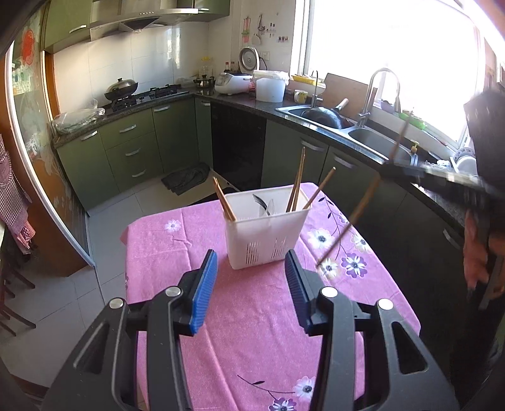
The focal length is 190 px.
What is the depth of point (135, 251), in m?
0.403
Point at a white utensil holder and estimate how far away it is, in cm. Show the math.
Pixel: (256, 240)
Edge pixels: (225, 232), (304, 221)
Span in pixels = √((304 − 225)² + (232 − 221)²) = 80 px
Physical span ≈ 13.7 cm
Depth = focal length × physical span / span in pixels = 190 × 13.7 / 80 = 32.5 cm
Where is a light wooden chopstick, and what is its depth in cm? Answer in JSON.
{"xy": [228, 211], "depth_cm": 27.0}
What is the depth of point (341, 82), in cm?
102.9
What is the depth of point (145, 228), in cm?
45.7
